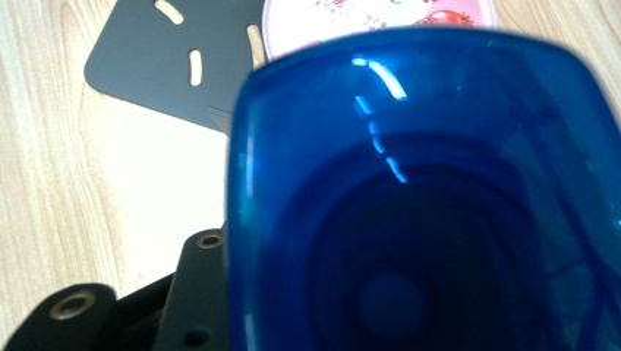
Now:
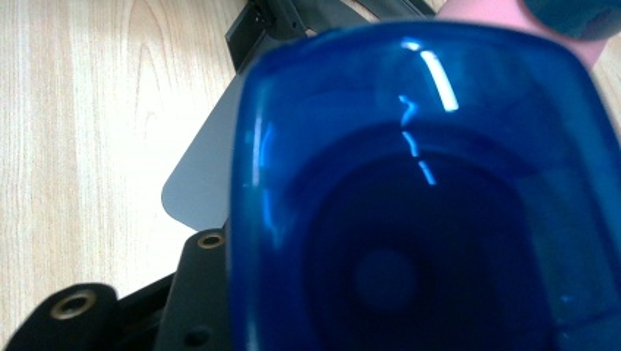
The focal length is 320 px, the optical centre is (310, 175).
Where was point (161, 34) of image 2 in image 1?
out of view
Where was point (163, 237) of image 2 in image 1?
[93, 110]
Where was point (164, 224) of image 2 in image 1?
[92, 99]
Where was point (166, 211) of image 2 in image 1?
[91, 87]
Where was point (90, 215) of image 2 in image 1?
[22, 102]
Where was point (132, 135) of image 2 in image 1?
[50, 25]
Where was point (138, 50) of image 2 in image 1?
out of view
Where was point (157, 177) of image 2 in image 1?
[79, 60]
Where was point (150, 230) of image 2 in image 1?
[80, 106]
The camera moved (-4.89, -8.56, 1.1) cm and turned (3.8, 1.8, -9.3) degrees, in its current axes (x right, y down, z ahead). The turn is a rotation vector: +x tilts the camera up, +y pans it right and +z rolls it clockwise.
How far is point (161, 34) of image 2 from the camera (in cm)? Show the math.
Same point in image 1: out of view, so can't triangulate
Estimated depth ≈ 21.5 cm
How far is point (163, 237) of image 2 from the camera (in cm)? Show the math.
Same point in image 1: (93, 110)
Lens distortion: small
With the camera's turn undone = (93, 110) rotated by (-3.8, -1.8, 9.3) degrees = (93, 96)
Shift in y = 96 − 237 = -141 px
Pixels from centre = 96 − 175 = -79 px
Depth = (focal length × move down − pixels from centre × move ahead) ÷ shift = (320 × (-8.56) − (-79) × 1.1) ÷ (-141) = (-2739.2 − (-86.9)) ÷ (-141) = -2652.3 ÷ (-141) = 18.8 cm
